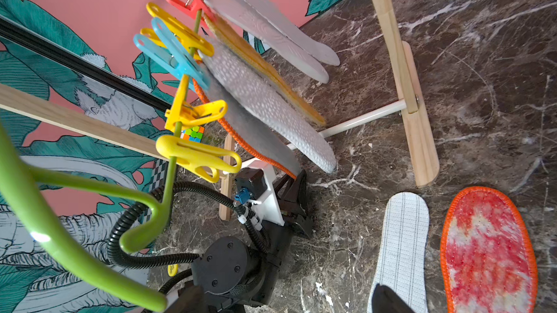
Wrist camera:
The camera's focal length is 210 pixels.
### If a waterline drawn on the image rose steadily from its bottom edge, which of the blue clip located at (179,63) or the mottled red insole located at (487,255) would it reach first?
the mottled red insole

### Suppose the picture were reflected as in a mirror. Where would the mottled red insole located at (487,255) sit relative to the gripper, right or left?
left

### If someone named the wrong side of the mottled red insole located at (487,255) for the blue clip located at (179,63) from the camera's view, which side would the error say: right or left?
right

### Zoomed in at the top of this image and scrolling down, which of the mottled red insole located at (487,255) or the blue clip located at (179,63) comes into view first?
the blue clip

